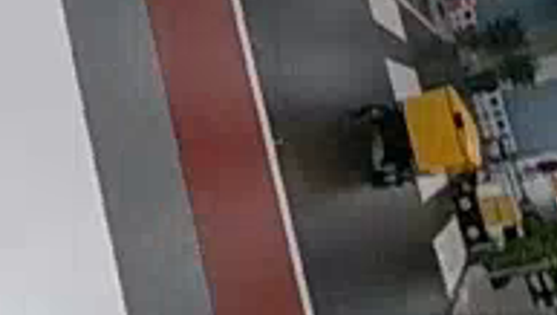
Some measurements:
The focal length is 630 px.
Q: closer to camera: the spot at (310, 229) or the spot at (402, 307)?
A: the spot at (310, 229)
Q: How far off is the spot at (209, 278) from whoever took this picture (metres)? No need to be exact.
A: roughly 2.2 meters
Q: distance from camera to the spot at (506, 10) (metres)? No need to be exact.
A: roughly 13.9 meters
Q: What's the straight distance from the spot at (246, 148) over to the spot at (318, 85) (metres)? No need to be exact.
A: roughly 1.4 meters
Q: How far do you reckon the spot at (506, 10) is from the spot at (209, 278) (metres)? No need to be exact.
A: roughly 13.2 meters
